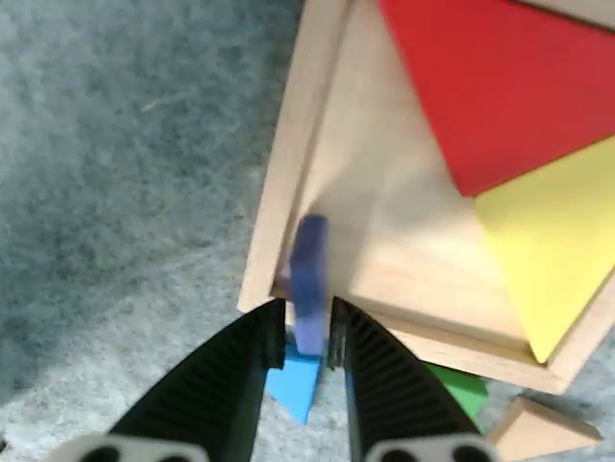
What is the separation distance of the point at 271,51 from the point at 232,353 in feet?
0.273

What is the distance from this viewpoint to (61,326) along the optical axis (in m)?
0.172

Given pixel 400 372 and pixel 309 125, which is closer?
pixel 400 372

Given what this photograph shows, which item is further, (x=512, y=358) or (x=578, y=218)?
(x=512, y=358)

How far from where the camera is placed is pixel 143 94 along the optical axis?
0.431ft

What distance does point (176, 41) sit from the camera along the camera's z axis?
0.124 meters

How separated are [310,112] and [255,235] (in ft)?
0.142

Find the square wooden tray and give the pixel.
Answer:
(287, 163)

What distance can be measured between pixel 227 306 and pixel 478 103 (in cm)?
11.0

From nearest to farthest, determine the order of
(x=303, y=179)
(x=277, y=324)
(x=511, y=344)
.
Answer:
(x=277, y=324), (x=303, y=179), (x=511, y=344)

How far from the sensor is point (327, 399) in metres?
0.181

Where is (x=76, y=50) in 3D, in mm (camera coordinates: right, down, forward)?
(-71, -53, 127)

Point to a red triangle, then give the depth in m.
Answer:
(501, 87), 0.114 m

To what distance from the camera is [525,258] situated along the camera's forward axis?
0.135 meters

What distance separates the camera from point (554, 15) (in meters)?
0.107

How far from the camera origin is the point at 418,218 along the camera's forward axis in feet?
0.460

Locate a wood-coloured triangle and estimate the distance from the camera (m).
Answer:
[543, 429], 0.167 m

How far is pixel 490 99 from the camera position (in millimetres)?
116

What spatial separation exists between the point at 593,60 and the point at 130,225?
0.483 ft

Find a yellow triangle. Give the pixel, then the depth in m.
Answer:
[553, 251], 0.134 m

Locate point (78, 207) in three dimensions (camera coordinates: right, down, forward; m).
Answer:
(-0.083, -0.008, 0.150)
